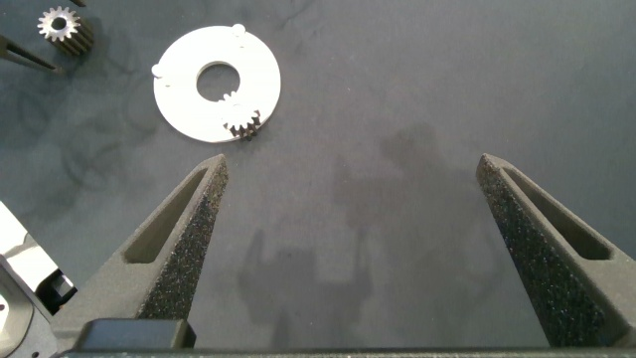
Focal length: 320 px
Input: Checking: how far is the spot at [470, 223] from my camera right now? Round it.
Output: 14 inches
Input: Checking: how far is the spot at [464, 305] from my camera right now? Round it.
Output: 13 inches
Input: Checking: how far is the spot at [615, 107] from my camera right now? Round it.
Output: 15 inches
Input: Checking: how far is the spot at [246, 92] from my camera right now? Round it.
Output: 14 inches
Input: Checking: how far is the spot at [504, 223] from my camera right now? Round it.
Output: 4 inches
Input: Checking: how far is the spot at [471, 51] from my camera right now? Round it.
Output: 15 inches
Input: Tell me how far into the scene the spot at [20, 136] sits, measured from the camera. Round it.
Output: 13 inches
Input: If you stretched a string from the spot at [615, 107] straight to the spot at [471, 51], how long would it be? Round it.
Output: 7 inches
